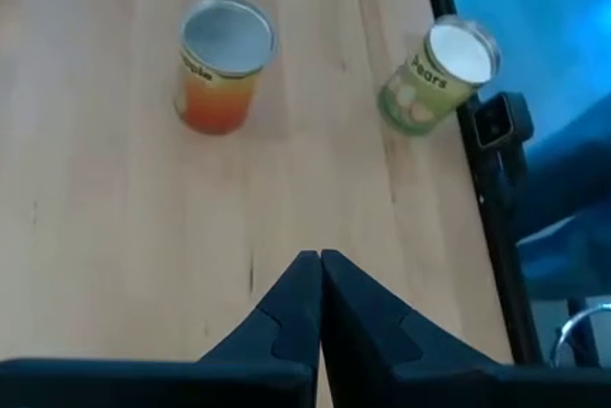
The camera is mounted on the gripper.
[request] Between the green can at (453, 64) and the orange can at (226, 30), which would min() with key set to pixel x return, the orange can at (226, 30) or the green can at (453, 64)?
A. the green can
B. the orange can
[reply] B
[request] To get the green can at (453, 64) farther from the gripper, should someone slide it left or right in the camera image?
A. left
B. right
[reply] B
